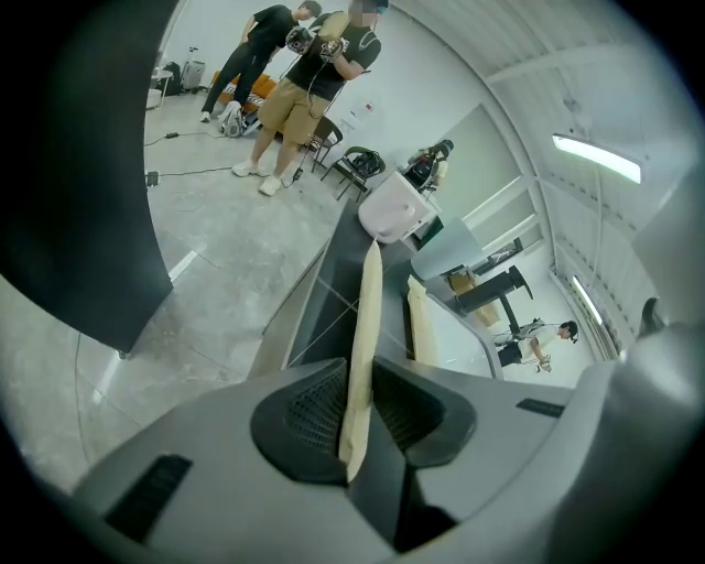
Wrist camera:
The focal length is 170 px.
Euclidean distance the cream cup at pixel (445, 250) to the surface at (367, 242) (inches): 5.5
depth reading for the surface at (245, 311) (inches): 29.7
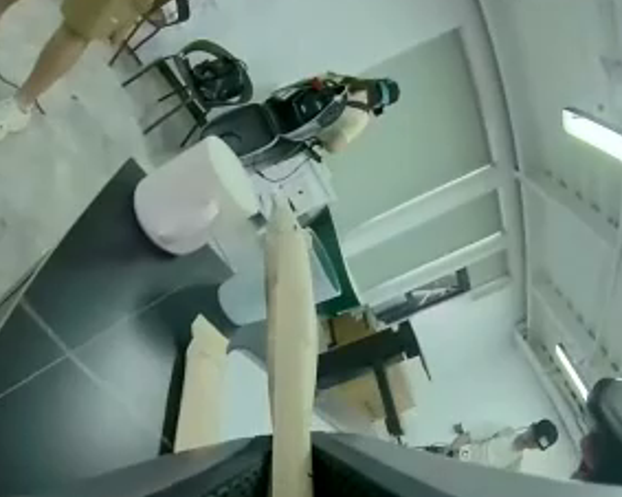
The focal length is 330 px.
Euclidean distance the surface at (337, 179) to the surface at (80, 97) (inches): 97.4
depth reading for the surface at (464, 124) (inches): 128.4
